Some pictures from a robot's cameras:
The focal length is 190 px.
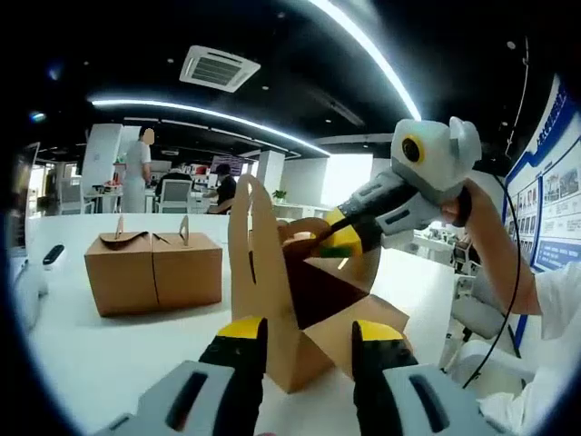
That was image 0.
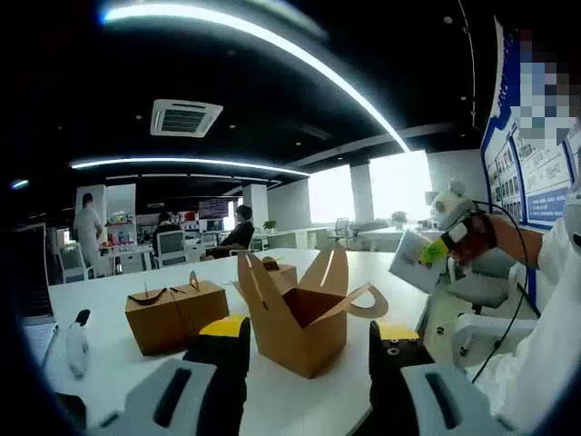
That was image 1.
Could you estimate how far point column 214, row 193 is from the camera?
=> 595 cm
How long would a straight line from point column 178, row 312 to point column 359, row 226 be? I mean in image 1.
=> 472 cm
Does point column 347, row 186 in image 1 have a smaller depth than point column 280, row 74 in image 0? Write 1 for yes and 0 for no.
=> 0
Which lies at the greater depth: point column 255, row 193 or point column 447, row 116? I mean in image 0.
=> Point column 447, row 116
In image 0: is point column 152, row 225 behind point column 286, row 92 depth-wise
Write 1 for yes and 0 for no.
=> 0
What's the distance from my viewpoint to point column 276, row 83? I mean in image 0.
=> 216 cm
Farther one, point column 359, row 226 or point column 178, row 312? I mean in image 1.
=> Point column 359, row 226
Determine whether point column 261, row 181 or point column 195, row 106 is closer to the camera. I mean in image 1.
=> Point column 195, row 106
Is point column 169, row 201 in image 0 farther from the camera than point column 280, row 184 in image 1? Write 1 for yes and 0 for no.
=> 0
